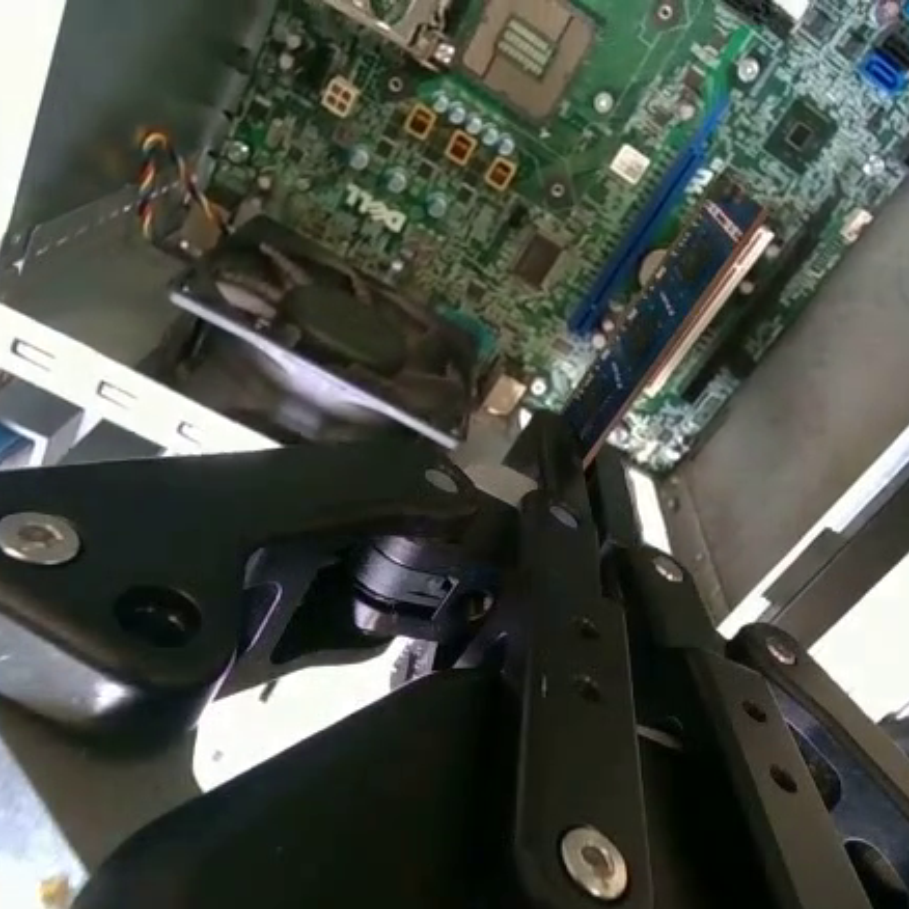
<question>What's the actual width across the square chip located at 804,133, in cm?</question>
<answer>Around 2.1 cm</answer>
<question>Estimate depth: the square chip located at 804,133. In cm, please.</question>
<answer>Around 32.7 cm</answer>
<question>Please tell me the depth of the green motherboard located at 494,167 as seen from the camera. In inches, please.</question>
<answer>Around 12.9 in</answer>
